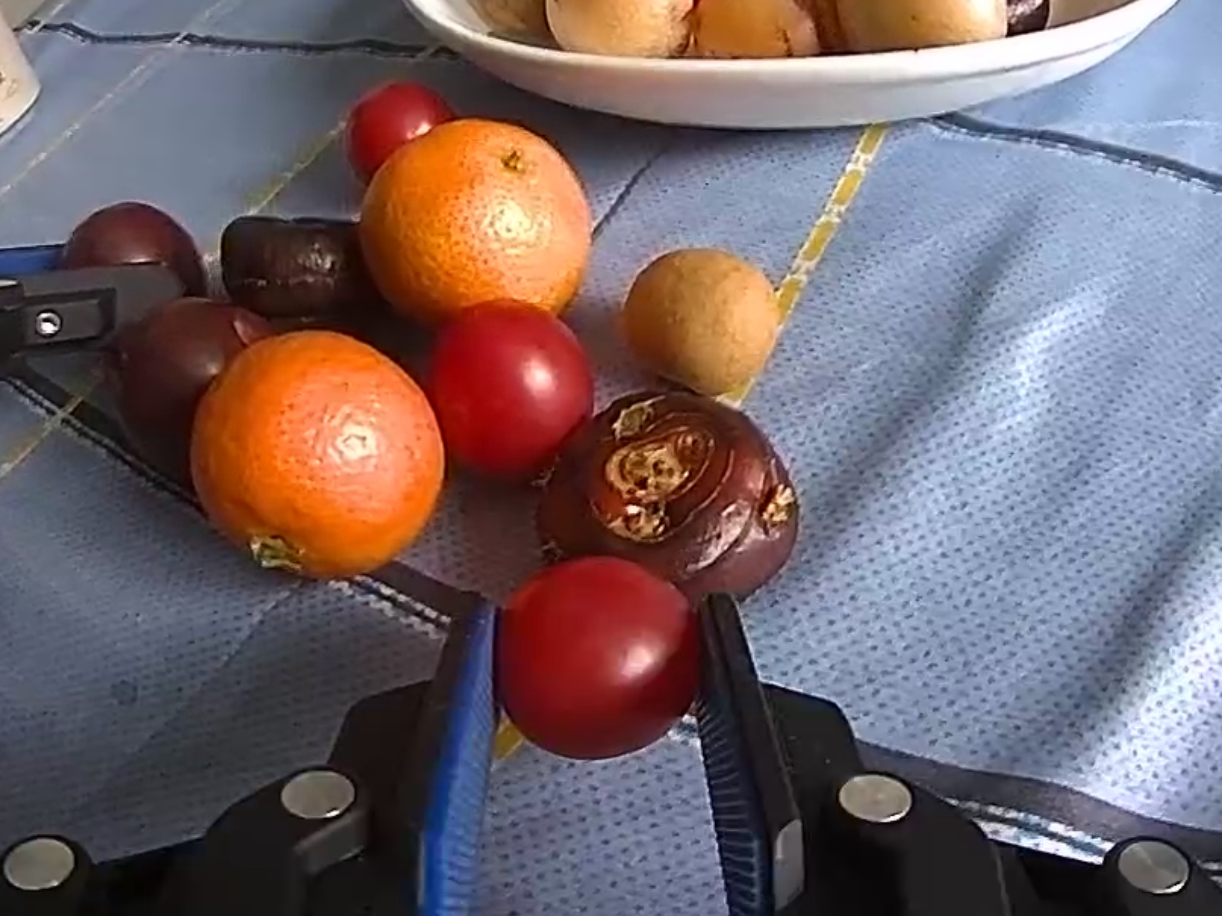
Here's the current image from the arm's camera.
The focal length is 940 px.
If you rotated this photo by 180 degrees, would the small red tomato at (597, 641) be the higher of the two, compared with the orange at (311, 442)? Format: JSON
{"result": "yes"}
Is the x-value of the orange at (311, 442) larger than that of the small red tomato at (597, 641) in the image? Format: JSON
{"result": "no"}
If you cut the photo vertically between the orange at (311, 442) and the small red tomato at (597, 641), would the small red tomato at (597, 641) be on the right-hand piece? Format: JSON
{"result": "yes"}
